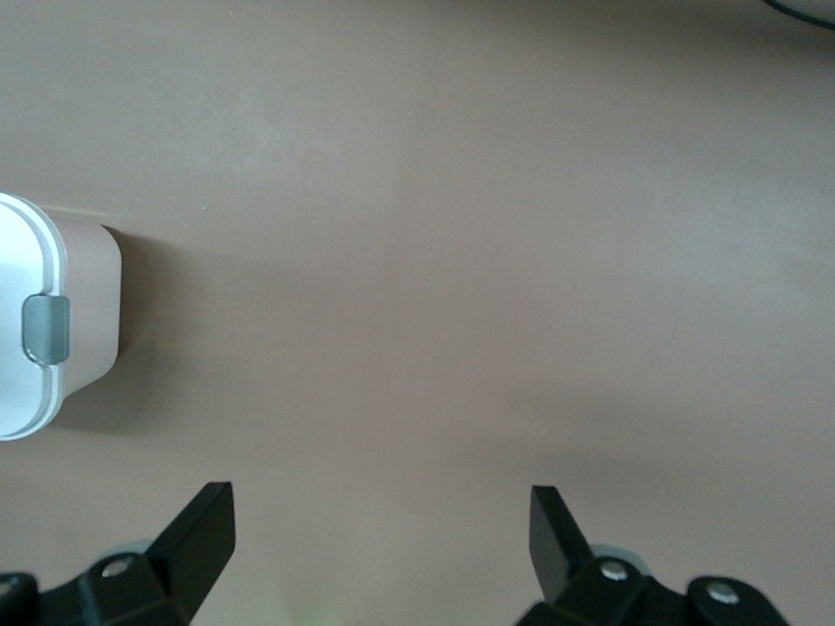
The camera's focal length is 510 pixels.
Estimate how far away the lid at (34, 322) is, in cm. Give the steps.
True size: about 21.4 cm
Endpoints: (34, 206), (34, 431)
Size in the image = 431 - 206 = 225 px
Distance = focal length * true size / size in the image = 510 * 21.4 / 225 = 48.5 cm
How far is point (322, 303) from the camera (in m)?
0.615
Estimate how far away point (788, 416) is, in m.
0.622
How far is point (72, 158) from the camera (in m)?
0.596
